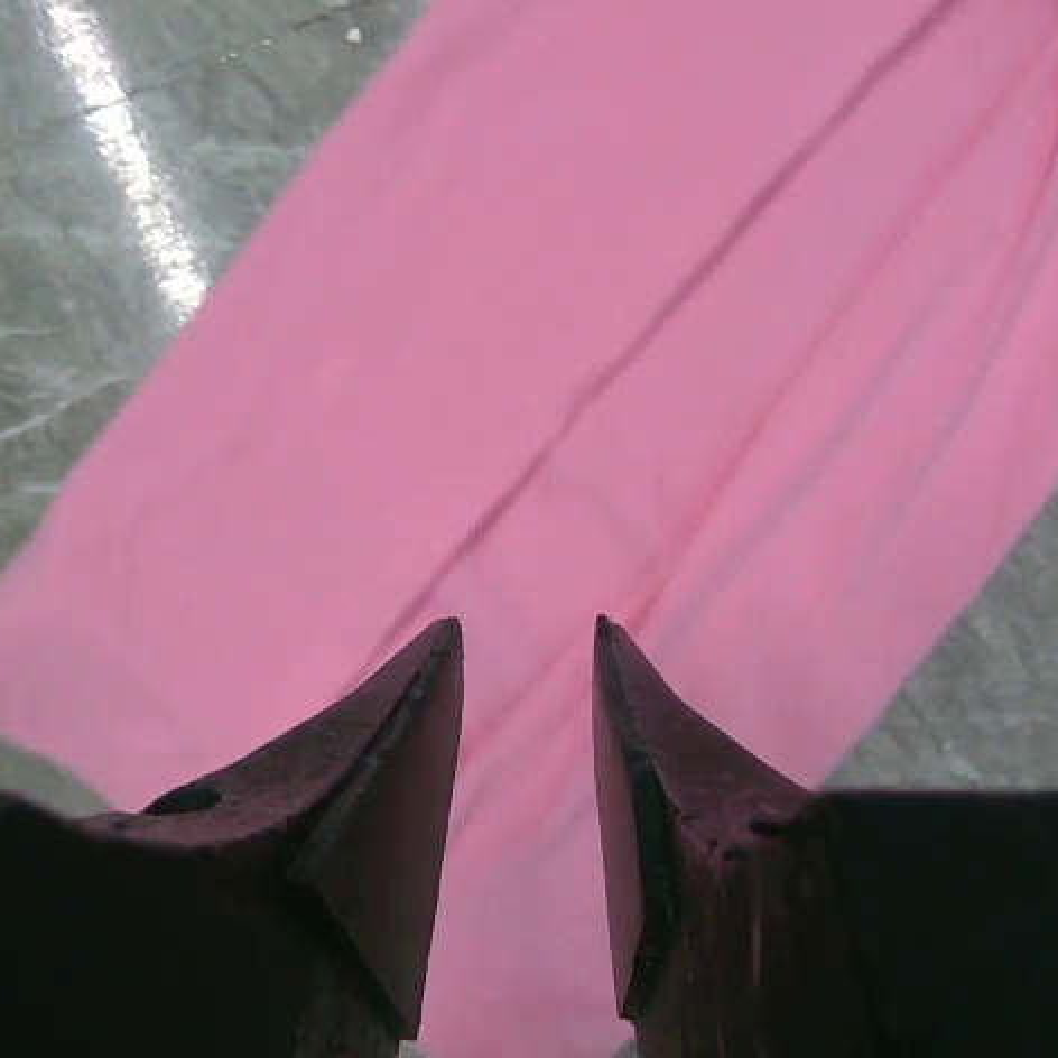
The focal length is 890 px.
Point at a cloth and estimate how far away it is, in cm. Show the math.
Pixel: (704, 323)
Edges: (321, 149), (947, 625)
Apparent size = sqrt((947 - 321)**2 + (625 - 149)**2) = 786 px
Physical size ~ 25.2 cm
Depth = focal length * physical size / apparent size = 890 * 25.2 / 786 = 28.5 cm
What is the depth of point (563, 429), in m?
0.279
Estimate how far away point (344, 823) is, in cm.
7.1
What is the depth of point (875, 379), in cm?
27.1
